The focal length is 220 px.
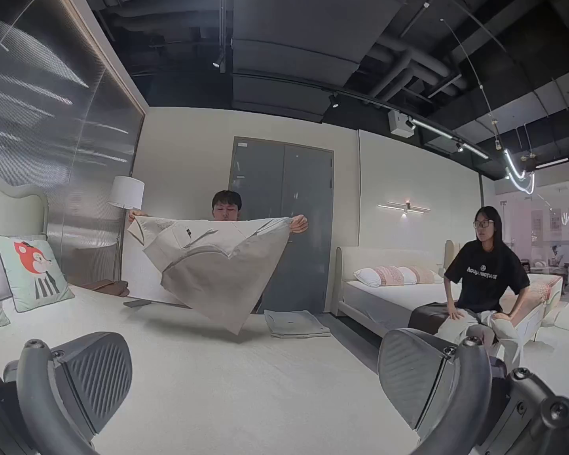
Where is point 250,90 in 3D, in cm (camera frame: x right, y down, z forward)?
(-39.4, -173.0, 248.5)

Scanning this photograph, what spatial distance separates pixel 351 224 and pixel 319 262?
714 millimetres

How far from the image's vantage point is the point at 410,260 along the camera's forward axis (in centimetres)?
310.1

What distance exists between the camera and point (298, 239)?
3.007 metres

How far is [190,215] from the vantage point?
268.7cm

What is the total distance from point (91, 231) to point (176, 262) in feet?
5.921

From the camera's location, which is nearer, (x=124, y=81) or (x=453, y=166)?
(x=124, y=81)

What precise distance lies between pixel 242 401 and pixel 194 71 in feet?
12.959

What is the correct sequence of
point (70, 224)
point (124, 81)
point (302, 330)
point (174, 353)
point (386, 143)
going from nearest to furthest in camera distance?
point (174, 353) → point (302, 330) → point (70, 224) → point (124, 81) → point (386, 143)

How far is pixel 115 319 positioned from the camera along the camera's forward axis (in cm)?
78.6

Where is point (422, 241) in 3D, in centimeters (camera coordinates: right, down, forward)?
(238.1, 24.0, 344.1)

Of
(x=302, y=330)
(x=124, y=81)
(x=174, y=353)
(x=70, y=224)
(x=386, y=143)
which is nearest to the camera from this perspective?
(x=174, y=353)

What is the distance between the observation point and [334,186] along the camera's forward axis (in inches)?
124.27

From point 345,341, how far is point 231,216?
5.645 feet

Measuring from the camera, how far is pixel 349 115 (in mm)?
3329

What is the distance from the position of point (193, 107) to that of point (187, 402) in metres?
3.390

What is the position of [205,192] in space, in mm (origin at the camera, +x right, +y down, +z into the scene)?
(-1012, -453, 2752)

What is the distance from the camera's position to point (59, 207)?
120.3 centimetres

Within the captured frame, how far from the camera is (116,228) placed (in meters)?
2.220

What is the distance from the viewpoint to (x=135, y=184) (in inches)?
73.91

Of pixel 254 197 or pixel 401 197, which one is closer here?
pixel 254 197

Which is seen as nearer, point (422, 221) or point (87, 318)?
point (87, 318)

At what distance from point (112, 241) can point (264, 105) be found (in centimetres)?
267.6
